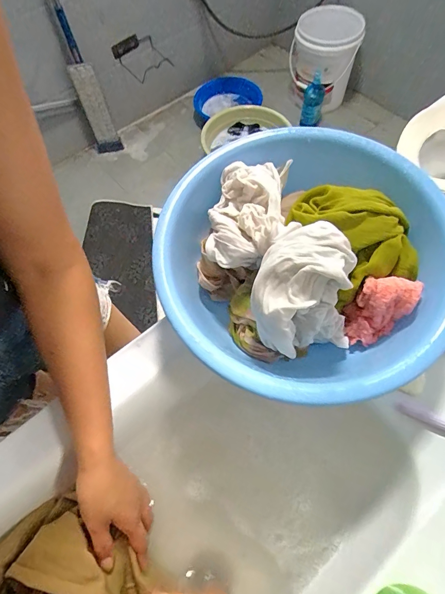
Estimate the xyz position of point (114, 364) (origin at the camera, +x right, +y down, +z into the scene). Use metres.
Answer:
(-0.135, 0.084, 0.436)

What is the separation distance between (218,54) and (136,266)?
0.949 metres

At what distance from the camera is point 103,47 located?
1344mm

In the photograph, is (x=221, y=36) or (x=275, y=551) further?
(x=221, y=36)

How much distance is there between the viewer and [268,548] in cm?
41.8

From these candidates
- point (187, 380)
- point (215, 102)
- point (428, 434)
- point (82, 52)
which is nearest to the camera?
point (428, 434)

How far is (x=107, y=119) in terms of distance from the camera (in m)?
1.468

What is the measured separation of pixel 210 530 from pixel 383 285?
0.367 metres

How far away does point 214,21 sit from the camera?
1356 millimetres

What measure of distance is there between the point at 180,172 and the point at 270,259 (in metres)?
1.412

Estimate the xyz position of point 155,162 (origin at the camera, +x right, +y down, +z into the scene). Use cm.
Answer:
(-31.0, -62.7, 162.5)

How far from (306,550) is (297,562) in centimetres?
1.7

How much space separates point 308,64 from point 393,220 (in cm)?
130.5

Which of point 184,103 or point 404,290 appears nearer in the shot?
point 404,290

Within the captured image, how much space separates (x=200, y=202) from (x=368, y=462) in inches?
15.26

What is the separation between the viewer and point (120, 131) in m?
1.535

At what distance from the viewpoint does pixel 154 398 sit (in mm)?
460

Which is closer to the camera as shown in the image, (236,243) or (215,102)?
(236,243)

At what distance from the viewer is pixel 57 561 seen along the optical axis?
1.190 ft

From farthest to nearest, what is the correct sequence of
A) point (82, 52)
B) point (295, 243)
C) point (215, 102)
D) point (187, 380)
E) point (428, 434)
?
1. point (215, 102)
2. point (82, 52)
3. point (187, 380)
4. point (428, 434)
5. point (295, 243)

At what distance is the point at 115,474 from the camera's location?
0.379 meters

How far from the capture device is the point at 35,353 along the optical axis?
1.759ft

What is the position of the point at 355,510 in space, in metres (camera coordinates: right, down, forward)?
(0.157, 0.251, 0.411)
